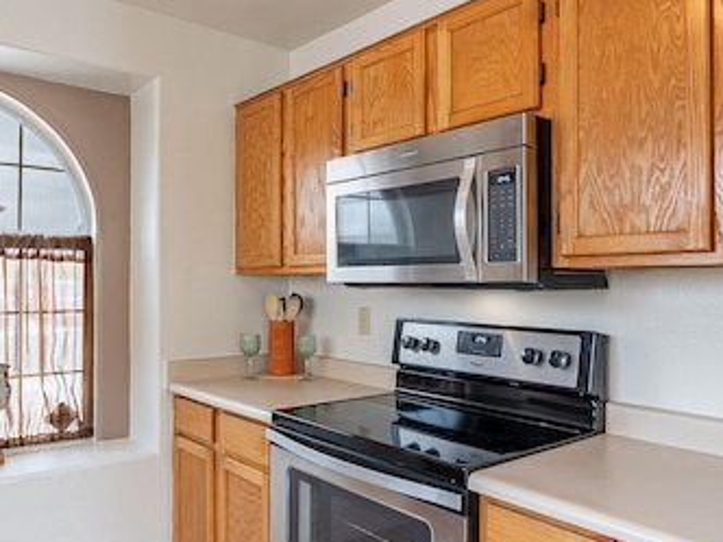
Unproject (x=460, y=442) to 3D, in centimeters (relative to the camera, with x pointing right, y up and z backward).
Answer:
(25, -45, -167)

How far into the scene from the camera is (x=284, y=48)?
3061 millimetres

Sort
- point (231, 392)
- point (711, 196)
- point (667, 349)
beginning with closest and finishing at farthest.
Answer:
point (711, 196)
point (667, 349)
point (231, 392)

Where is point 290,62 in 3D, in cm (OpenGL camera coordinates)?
(-37, 105, -310)

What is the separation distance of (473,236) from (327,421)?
2.29ft

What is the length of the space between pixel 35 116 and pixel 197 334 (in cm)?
117

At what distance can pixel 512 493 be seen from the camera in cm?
136

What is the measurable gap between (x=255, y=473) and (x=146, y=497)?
0.71m

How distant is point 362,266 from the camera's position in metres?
2.15

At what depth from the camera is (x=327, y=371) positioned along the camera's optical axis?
2770 mm

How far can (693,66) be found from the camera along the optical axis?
1.45 meters

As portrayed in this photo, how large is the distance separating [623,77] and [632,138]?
0.15m

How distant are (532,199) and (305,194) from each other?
1.02m

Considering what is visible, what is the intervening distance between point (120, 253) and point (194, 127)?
674mm

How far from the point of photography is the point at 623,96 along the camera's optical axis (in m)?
1.57

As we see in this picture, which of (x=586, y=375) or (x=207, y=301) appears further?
(x=207, y=301)

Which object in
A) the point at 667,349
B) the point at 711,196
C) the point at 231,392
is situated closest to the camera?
the point at 711,196

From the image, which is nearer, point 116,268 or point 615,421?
point 615,421

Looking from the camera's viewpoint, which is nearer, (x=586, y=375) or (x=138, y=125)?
(x=586, y=375)

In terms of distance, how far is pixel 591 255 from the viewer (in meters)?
1.64

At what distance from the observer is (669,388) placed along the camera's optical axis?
69.8 inches

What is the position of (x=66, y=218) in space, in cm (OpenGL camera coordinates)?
(-133, 23, -265)

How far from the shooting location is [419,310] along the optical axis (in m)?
2.43
